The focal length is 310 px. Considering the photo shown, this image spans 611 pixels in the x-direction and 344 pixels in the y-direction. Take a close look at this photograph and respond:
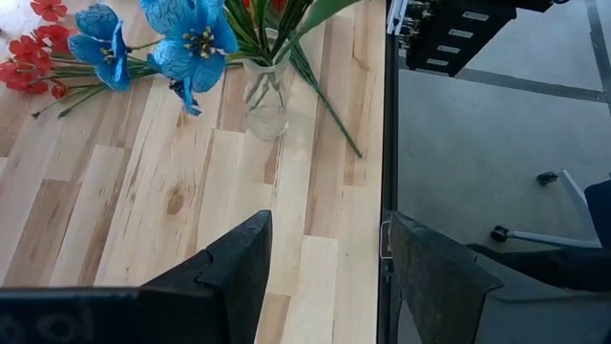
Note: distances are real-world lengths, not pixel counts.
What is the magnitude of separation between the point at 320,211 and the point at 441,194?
43.70 inches

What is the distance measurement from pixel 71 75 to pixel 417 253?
461 mm

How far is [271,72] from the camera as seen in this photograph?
28.1 cm

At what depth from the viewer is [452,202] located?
1332 mm

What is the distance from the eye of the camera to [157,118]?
38.9 centimetres

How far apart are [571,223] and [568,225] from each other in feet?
0.063

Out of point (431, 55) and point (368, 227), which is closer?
point (368, 227)

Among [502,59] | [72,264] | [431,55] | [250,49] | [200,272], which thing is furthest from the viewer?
[502,59]

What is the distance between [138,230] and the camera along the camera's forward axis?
349mm

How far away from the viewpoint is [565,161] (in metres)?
1.461

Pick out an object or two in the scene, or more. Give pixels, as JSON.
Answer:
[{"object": "vase", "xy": [265, 94]}]

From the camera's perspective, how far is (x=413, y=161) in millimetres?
1366

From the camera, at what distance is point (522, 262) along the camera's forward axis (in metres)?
0.993

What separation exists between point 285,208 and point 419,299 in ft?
0.976

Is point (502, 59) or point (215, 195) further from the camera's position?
point (502, 59)

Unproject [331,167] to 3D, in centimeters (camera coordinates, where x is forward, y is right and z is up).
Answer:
(40.0, 3.1, 0.9)

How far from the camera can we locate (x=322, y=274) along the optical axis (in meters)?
0.360

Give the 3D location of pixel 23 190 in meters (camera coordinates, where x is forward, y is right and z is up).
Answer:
(0.345, -0.321, -0.018)
